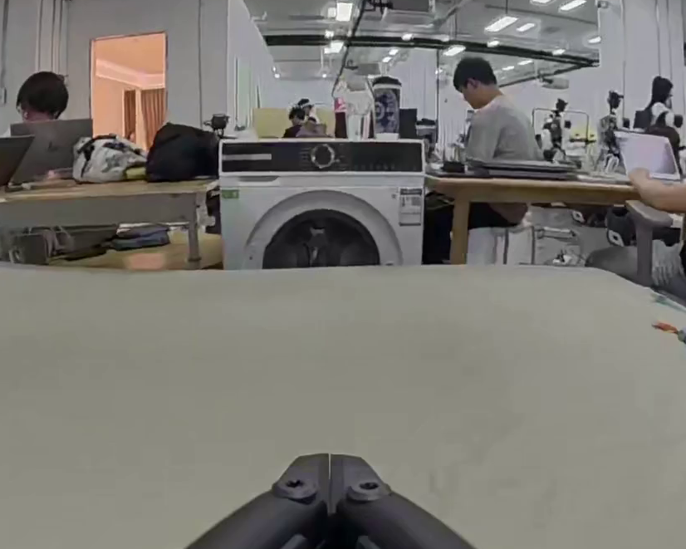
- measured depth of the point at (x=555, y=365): 1.9 ft.
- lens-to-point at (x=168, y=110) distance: 18.8 ft.
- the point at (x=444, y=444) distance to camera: 1.4 ft.
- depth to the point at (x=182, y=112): 18.9 ft.
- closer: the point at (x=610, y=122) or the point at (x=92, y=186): The point at (x=92, y=186).
